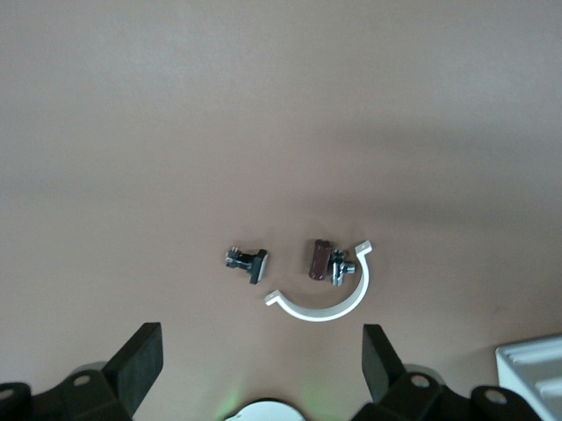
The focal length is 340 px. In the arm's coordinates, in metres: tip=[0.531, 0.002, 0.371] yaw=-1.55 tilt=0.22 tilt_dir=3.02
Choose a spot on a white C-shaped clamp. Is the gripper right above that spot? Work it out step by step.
White C-shaped clamp: at (311, 315)
Going straight down, the gripper lands at: (284, 181)
Gap right in the image ≈ 0.042 m
Gap up in the image ≈ -0.234 m
Image right, in the arm's axes = (cos(yaw), sin(yaw)) = (cos(-1.55), sin(-1.55)) = (0.021, -1.000)
Image up, in the arm's axes = (-sin(yaw), cos(yaw)) = (1.000, 0.021)
Move = gap right * image right + gap up * image up = 0.042 * (0.021, -1.000) + (-0.234) * (1.000, 0.021) = (-0.233, -0.047) m
Target = tip + move = (0.531, 0.002) + (-0.233, -0.047) = (0.298, -0.045) m
Distance to move = sqrt((-0.233)^2 + (-0.047)^2) = 0.238 m
Lined up (within 0.02 m)? 0.238 >= 0.02, so no
